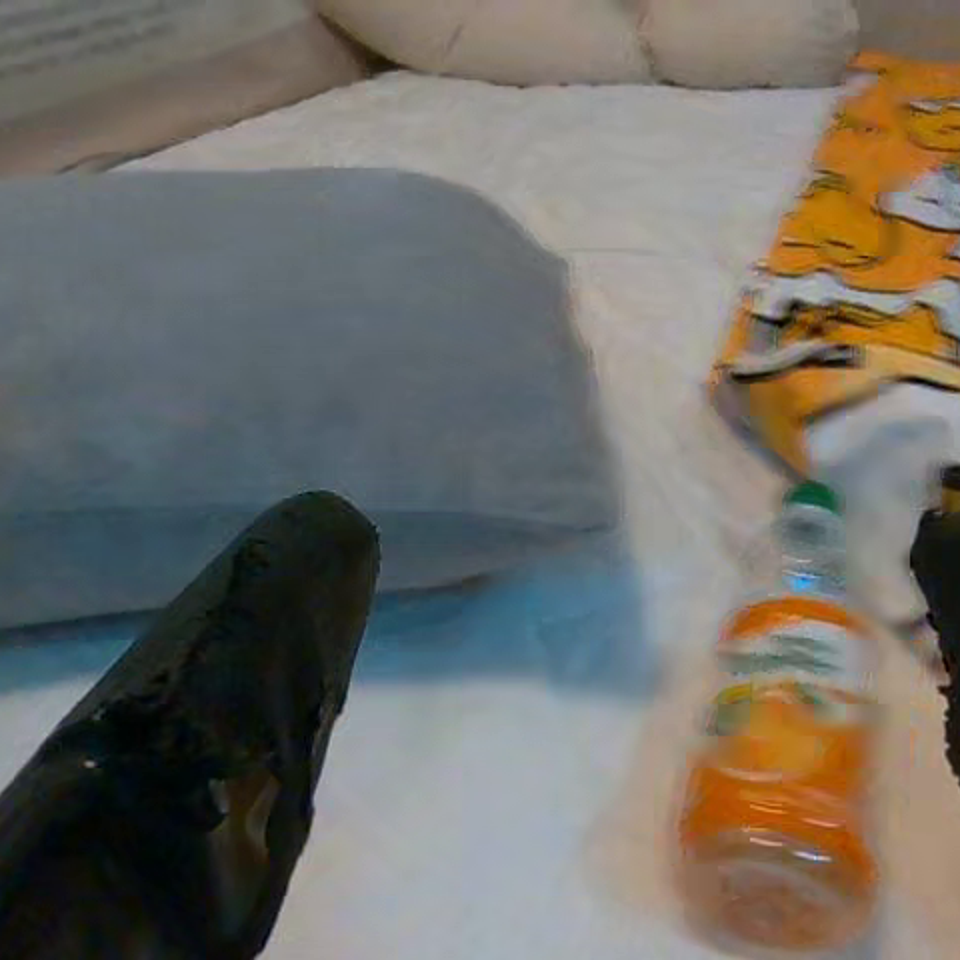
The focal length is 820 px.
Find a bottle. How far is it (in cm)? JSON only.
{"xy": [791, 771], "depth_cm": 23.6}
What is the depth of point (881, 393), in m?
0.362
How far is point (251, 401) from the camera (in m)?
0.274
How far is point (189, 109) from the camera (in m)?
0.985
